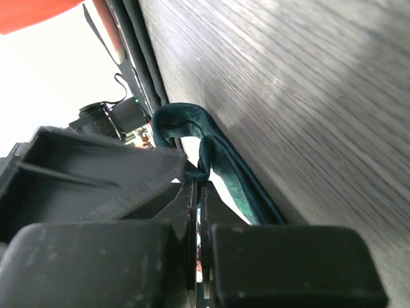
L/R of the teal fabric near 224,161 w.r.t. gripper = right
